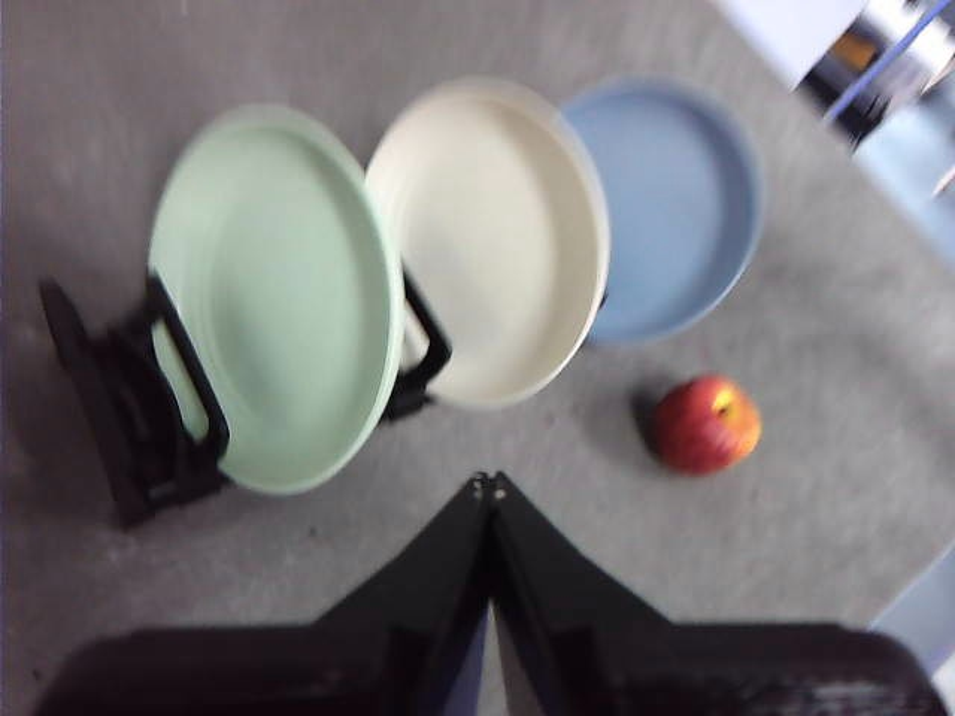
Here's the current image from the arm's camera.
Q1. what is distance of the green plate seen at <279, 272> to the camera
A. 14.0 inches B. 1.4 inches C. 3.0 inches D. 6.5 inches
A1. A

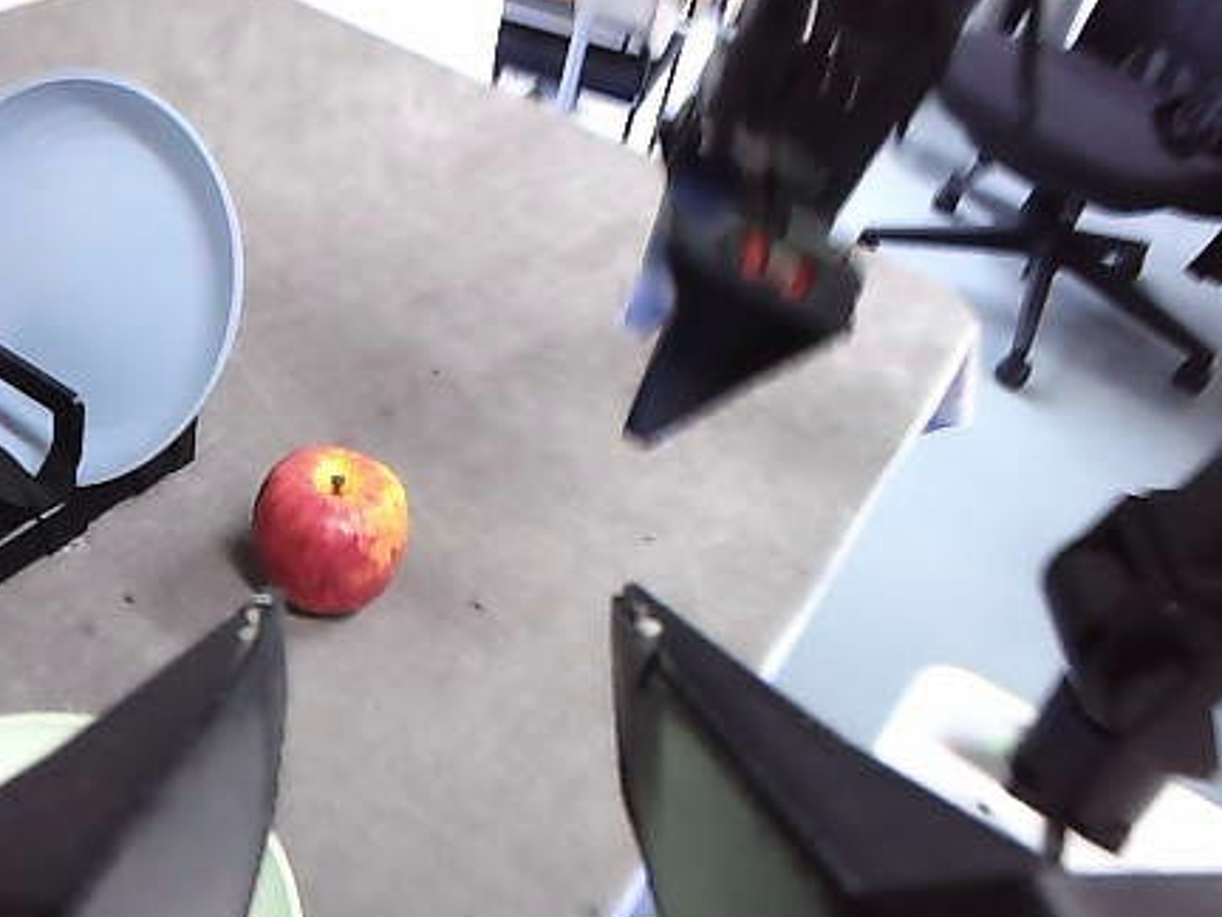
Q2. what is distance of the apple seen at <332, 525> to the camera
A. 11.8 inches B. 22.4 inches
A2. B

